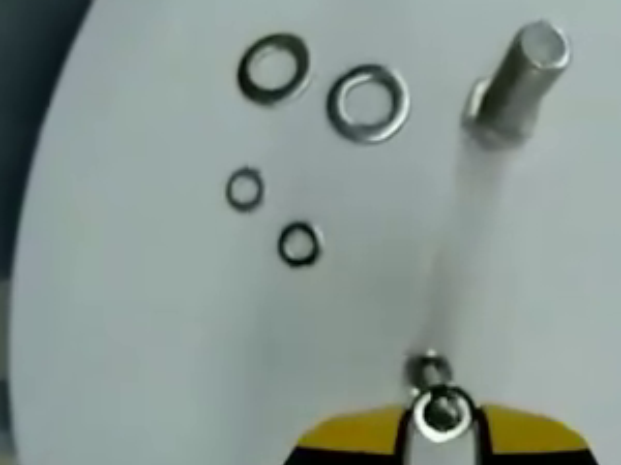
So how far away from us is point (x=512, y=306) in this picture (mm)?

163 mm.

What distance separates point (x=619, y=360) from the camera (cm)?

15.2 cm.

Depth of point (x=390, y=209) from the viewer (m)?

Looks like 0.176 m.

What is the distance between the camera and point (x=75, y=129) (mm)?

212 mm or so.

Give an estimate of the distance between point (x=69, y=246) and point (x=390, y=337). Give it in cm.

Somewhere around 16.8 cm.

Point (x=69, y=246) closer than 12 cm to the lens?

no

